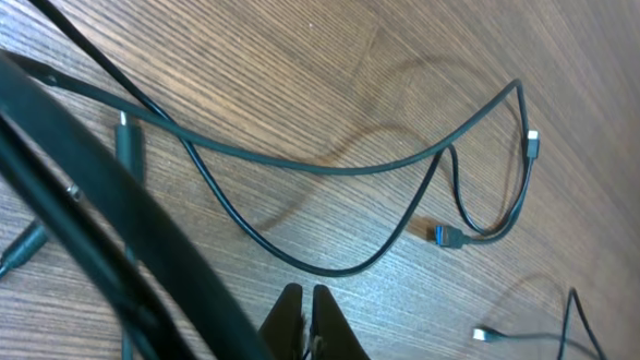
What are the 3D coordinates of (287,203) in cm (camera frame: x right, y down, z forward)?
(-1.7, 1.2, 18.1)

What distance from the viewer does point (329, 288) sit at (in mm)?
198

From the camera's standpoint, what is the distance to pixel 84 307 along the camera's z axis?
0.135 m

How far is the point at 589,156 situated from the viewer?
0.370 m

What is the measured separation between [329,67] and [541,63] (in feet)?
0.732

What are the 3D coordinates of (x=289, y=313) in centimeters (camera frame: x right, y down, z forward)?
(-0.6, 2.8, 7.4)

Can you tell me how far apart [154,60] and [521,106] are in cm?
27.9

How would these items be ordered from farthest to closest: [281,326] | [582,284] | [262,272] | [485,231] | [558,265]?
[582,284] > [558,265] > [485,231] > [262,272] > [281,326]

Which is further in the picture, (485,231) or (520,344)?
(520,344)

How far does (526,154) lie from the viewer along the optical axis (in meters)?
0.302

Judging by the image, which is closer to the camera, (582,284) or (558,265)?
(558,265)

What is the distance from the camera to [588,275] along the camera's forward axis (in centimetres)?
38.6

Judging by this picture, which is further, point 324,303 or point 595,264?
point 595,264

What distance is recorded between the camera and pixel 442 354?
0.256 meters

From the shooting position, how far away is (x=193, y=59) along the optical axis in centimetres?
15.1

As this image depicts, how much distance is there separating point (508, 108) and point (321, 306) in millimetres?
268

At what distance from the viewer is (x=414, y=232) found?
23.3cm

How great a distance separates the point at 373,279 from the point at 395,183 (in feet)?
0.197

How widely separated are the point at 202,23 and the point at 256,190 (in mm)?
79

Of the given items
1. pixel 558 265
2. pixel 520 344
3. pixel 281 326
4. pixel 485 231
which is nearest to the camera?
pixel 281 326

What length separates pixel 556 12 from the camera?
1.035ft

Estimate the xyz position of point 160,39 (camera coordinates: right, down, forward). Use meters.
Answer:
(-0.066, -0.058, 0.144)

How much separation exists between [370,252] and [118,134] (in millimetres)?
147
